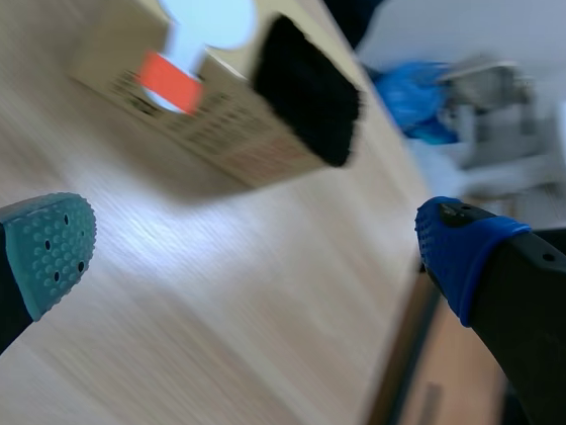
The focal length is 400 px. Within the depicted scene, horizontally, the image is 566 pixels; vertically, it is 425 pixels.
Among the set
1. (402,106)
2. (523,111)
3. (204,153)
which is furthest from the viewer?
(523,111)

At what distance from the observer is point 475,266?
0.088 metres

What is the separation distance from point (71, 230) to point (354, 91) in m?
0.245

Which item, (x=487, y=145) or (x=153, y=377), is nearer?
(x=153, y=377)

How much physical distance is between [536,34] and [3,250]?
2189 millimetres

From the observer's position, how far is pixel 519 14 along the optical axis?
1570 millimetres

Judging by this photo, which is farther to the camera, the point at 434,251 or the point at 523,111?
the point at 523,111

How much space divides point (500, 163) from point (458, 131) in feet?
0.984

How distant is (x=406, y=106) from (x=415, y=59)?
0.232m

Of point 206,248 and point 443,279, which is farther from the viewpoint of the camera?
point 206,248

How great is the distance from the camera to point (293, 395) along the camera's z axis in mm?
375

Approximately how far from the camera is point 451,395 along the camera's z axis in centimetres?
58.5

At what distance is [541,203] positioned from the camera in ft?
7.084

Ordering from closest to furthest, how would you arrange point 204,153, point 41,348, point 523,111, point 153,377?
1. point 41,348
2. point 153,377
3. point 204,153
4. point 523,111

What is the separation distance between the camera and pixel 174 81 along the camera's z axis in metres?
0.203

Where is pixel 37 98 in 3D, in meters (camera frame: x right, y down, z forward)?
(-0.161, -0.075, 0.259)

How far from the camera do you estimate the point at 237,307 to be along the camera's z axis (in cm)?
34.5

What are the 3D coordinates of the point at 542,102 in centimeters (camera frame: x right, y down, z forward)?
(149.7, -63.3, 220.7)

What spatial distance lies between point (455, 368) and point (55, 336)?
1.853ft

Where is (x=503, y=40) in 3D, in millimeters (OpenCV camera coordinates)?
(1011, -785, 1746)

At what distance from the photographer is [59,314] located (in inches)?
9.93

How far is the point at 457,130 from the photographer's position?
87.21 inches

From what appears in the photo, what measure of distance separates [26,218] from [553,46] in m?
2.335
